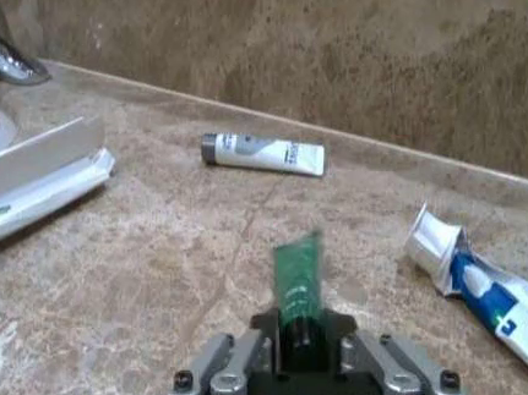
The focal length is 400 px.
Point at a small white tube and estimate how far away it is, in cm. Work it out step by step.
Location: (246, 151)
Edges: (201, 146), (324, 160)
Size in pixels = sqrt((324 - 201)**2 + (160 - 146)**2) = 124 px
True size ~ 11.6 cm
Depth = focal length * true size / size in pixels = 400 * 11.6 / 124 = 37.4 cm
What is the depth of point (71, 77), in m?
0.584
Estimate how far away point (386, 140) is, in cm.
40.7
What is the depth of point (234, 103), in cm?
48.8
